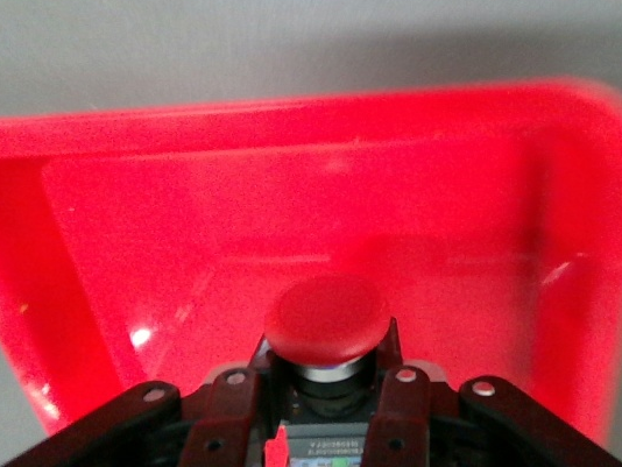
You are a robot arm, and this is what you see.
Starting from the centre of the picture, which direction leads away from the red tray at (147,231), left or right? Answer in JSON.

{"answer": "right"}

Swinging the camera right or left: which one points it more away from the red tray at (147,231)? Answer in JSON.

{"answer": "right"}

